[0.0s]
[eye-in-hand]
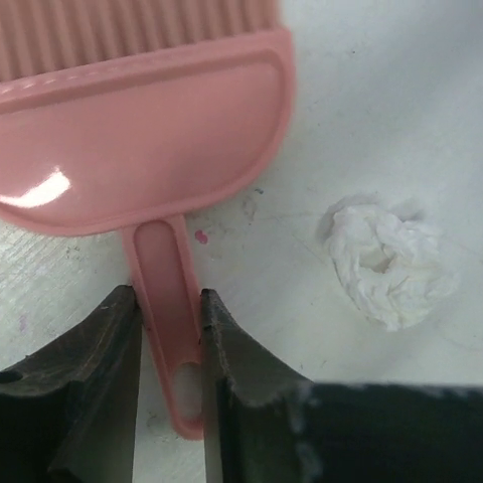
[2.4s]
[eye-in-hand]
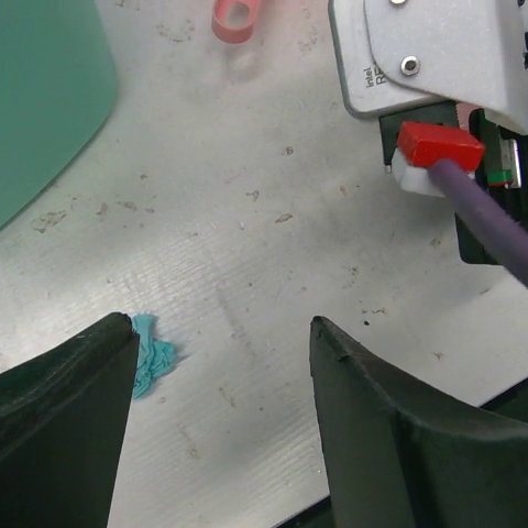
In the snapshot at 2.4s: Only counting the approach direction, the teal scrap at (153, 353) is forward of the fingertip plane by 5 centimetres.
